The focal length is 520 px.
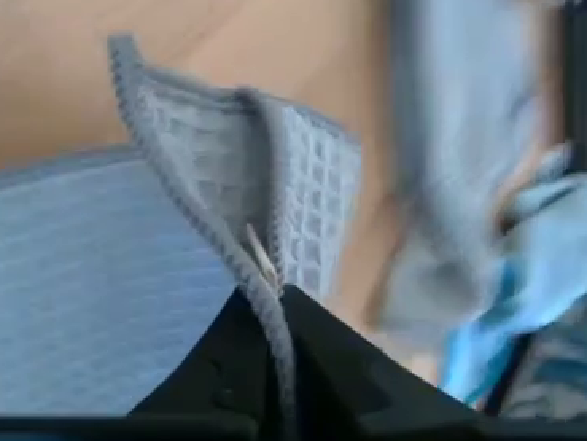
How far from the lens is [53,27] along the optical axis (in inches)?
5.27

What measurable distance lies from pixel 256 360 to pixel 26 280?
95 millimetres

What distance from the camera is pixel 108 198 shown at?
0.499ft

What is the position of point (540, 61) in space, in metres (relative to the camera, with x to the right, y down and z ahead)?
(0.196, -0.129, 0.456)

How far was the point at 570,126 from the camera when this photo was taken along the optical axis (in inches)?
21.93

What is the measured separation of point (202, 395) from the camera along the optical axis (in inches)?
2.41

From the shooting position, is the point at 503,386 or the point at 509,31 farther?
the point at 503,386

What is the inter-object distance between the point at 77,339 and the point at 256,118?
88 mm

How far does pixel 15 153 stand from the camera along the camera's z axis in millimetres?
132

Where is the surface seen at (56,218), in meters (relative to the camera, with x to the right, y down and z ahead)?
(-0.068, 0.000, 0.141)

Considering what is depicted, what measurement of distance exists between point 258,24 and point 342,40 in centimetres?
5.7

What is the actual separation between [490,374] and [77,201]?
1.545ft

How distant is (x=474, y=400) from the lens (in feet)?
1.639

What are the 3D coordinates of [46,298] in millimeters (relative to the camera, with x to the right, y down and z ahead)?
(-72, 23, 142)

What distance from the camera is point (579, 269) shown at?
18.33 inches

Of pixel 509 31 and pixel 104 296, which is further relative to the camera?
pixel 509 31

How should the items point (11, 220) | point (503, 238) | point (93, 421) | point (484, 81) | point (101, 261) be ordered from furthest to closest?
1. point (503, 238)
2. point (484, 81)
3. point (101, 261)
4. point (11, 220)
5. point (93, 421)

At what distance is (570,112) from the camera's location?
1.792ft

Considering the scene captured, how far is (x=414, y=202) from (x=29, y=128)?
0.792ft

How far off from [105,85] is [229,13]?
0.058 meters

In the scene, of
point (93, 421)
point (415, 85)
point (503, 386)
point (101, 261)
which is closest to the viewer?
point (93, 421)

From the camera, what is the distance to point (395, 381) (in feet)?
0.227

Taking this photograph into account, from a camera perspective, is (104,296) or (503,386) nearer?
(104,296)
